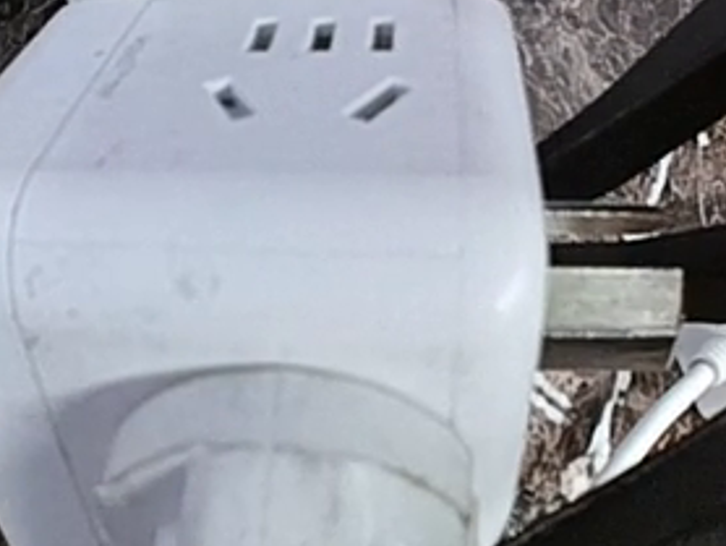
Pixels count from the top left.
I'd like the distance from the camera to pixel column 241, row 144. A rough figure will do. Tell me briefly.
Relative to the camera, pixel column 241, row 144 sits at a depth of 3 in.
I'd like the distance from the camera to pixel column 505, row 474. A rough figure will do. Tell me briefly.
Relative to the camera, pixel column 505, row 474 sits at a depth of 3 in.
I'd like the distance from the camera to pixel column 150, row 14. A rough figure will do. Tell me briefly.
Relative to the camera, pixel column 150, row 14 sits at a depth of 4 in.
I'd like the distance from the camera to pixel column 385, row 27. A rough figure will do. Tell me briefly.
Relative to the camera, pixel column 385, row 27 sits at a depth of 3 in.
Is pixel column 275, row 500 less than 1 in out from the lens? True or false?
false
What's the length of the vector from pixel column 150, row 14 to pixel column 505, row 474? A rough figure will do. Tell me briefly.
The distance of pixel column 150, row 14 from pixel column 505, row 474 is about 2 in.
